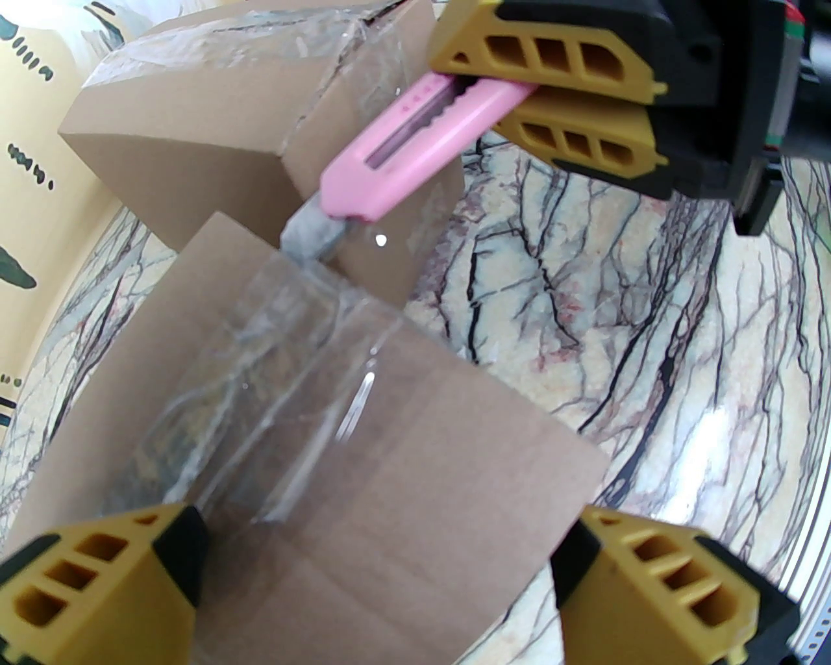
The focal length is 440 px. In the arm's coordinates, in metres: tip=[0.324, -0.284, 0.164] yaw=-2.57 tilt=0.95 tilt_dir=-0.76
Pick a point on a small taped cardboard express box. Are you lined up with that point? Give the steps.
Small taped cardboard express box: at (382, 495)
Where the gripper would land if it went straight down: (354, 519)
Gap right in the picture ≈ 0.010 m
Gap up in the picture ≈ 0.006 m
Picture right, in the arm's axes = (cos(yaw), sin(yaw)) = (cos(-2.57), sin(-2.57)) = (-0.841, -0.541)
Picture up, in the arm's axes = (-sin(yaw), cos(yaw)) = (0.541, -0.841)
Move = gap right × picture right + gap up × picture up = 0.010 × (-0.841, -0.541) + 0.006 × (0.541, -0.841) = (-0.005, -0.010) m
Target = tip + move = (0.324, -0.284) + (-0.005, -0.010) = (0.319, -0.294) m
Length of the move = √((-0.005)² + (-0.010)²) = 0.011 m
Lined up (within 0.02 m)? 0.011 < 0.02, so yes
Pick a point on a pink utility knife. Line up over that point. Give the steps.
Pink utility knife: at (443, 114)
Where the gripper would land if it went straight down: (354, 519)
Gap right in the picture ≈ 0.033 m
Gap up in the picture ≈ 0.093 m
Picture right, in the arm's axes = (cos(yaw), sin(yaw)) = (cos(-2.57), sin(-2.57)) = (-0.841, -0.541)
Picture up, in the arm's axes = (-sin(yaw), cos(yaw)) = (0.541, -0.841)
Move = gap right × picture right + gap up × picture up = 0.033 × (-0.841, -0.541) + 0.093 × (0.541, -0.841) = (0.023, -0.096) m
Target = tip + move = (0.324, -0.284) + (0.023, -0.096) = (0.347, -0.380) m
Length of the move = √(0.023² + (-0.096)²) = 0.099 m
Lined up to begin with (within 0.02 m)? 0.099 ≥ 0.02, so no
